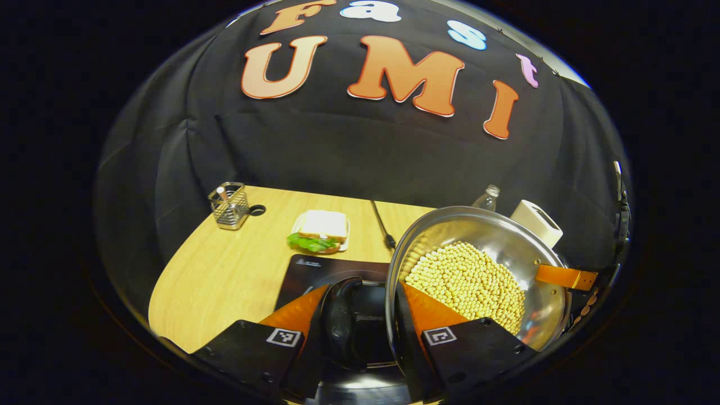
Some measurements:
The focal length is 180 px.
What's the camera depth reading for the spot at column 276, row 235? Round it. Approximately 41 centimeters
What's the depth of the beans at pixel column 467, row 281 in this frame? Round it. Approximately 17 centimeters
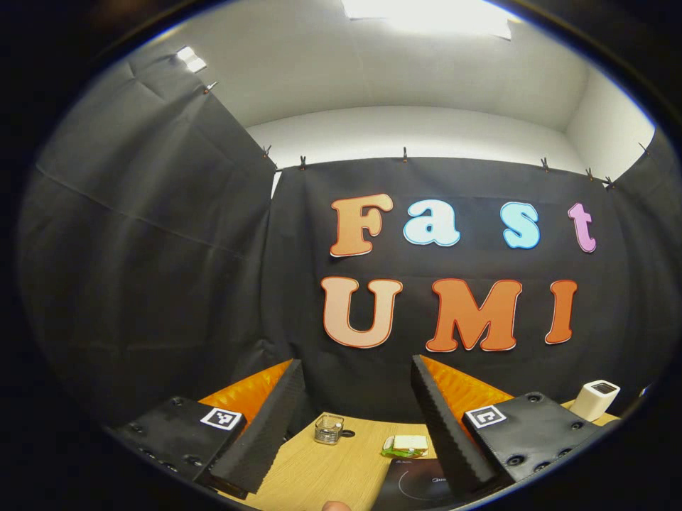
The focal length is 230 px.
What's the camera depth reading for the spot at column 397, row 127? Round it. Approximately 188 centimeters
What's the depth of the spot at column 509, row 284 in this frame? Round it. Approximately 68 centimeters
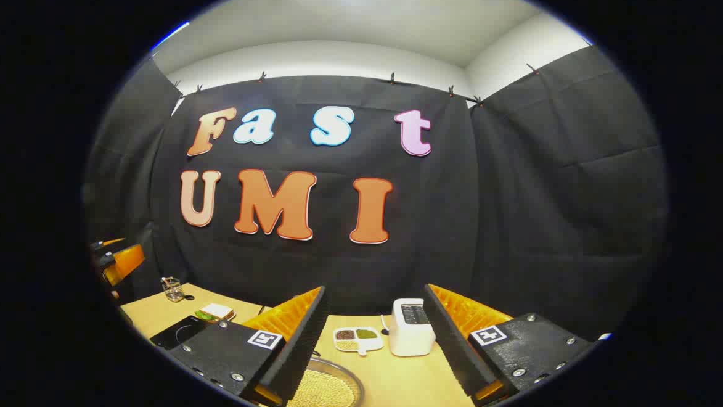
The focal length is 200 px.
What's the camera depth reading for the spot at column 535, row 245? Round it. Approximately 53 centimeters
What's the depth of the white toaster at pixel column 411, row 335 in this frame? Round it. Approximately 39 centimeters
